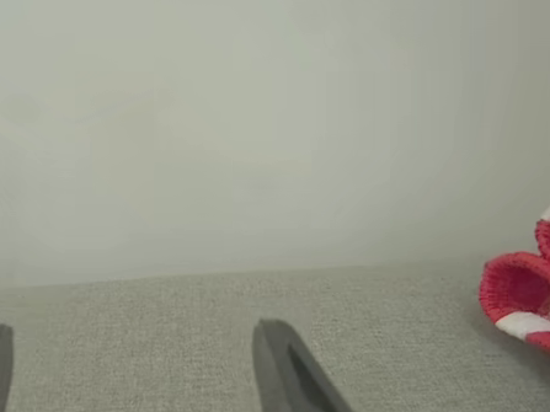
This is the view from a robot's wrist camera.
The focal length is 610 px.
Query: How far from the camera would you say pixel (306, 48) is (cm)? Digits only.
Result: 43.2
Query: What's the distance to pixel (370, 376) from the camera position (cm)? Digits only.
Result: 23.1
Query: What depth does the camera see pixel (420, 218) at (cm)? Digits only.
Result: 48.7
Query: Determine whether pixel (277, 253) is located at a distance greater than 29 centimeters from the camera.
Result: Yes
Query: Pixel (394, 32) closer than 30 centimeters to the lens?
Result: No
